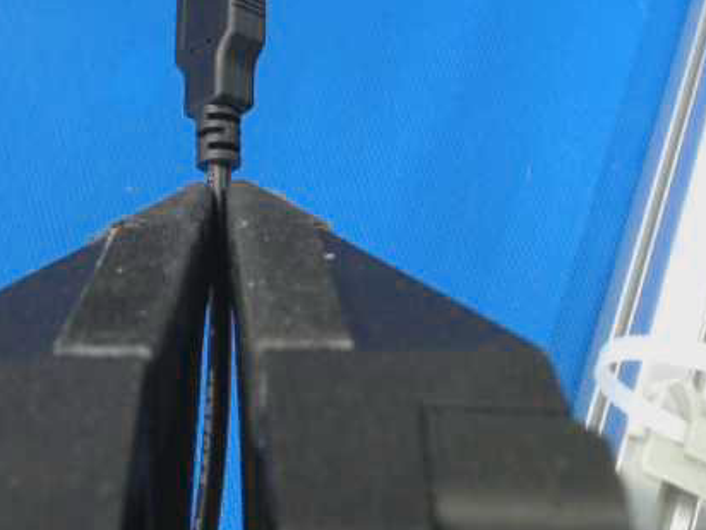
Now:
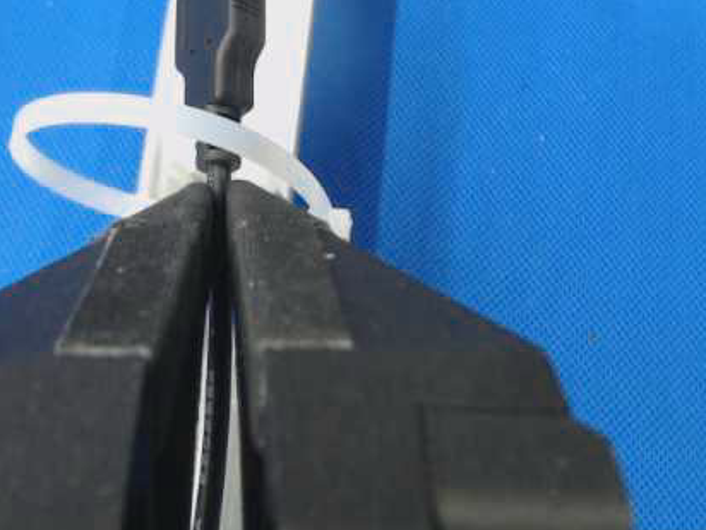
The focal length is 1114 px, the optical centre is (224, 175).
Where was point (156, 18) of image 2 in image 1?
[620, 211]
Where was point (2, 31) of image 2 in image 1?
[486, 191]
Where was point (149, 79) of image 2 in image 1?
[607, 269]
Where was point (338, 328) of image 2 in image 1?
on the gripper
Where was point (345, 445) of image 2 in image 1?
on the gripper
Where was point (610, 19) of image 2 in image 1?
out of view
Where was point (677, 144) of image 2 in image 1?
out of view
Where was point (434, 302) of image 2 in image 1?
on the gripper
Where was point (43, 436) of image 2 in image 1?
on the gripper
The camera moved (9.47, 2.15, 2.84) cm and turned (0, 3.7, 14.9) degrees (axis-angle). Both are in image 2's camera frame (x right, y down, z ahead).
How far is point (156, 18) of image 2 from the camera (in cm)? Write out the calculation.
In image 1: (620, 211)
Lens distortion: small
Without the rotation = (620, 211) rotated by (0, -3.7, -14.9) degrees = (537, 119)
Disparity in x = 537 - 156 = 381 px
Pixels from centre = 537 - 224 = 313 px
Depth = (focal length * move right - pixels from centre * move ahead) / disparity = (1114 * 9.47 - 313 * 2.84) / 381 = (10549.58 - 888.92) / 381 = 9660.66 / 381 = 25.4 cm
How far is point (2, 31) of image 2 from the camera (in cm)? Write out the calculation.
In image 1: (486, 191)
Lens distortion: small
Without the rotation = (486, 191) rotated by (0, -3.7, -14.9) degrees = (407, 133)
Disparity in x = 407 - 2 = 405 px
Pixels from centre = 407 - 224 = 183 px
Depth = (focal length * move right - pixels from centre * move ahead) / disparity = (1114 * 9.47 - 183 * 2.84) / 405 = (10549.58 - 519.72) / 405 = 10029.86 / 405 = 24.8 cm
